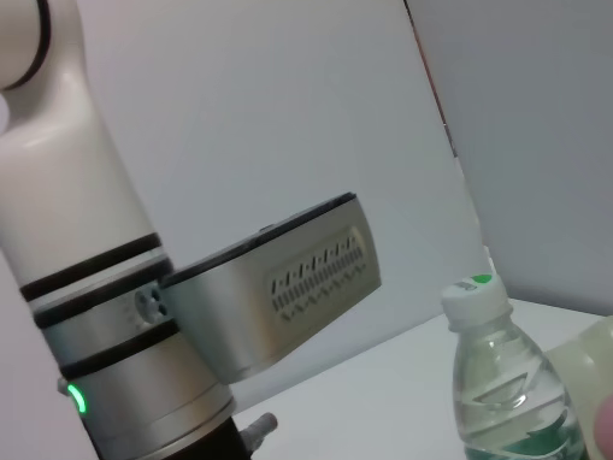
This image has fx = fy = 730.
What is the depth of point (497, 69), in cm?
77.4
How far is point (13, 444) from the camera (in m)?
0.780
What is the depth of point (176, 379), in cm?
31.1
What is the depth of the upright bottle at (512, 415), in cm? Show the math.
Real size ≈ 5.8 cm
Edges: (459, 432), (570, 397)
Size in pixels = √((570 - 459)² + (432 - 397)²) = 116 px
Distance from the camera = focal length · real size / size in pixels = 730 · 5.8 / 116 = 36.5 cm
